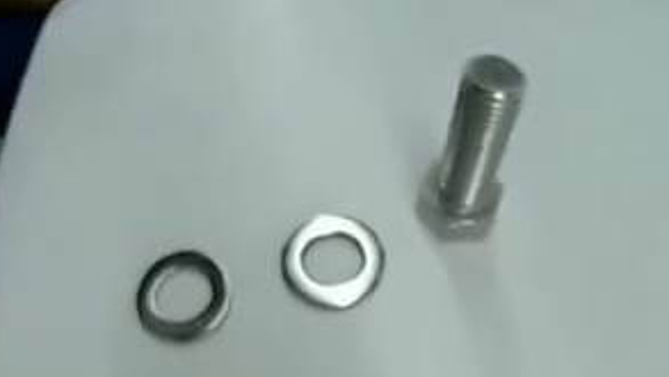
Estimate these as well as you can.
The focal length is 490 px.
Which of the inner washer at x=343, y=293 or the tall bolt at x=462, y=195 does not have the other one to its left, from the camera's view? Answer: The inner washer
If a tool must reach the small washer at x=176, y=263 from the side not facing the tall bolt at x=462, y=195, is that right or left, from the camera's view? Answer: Left
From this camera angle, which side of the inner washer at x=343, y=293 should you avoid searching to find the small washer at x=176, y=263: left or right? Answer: Right
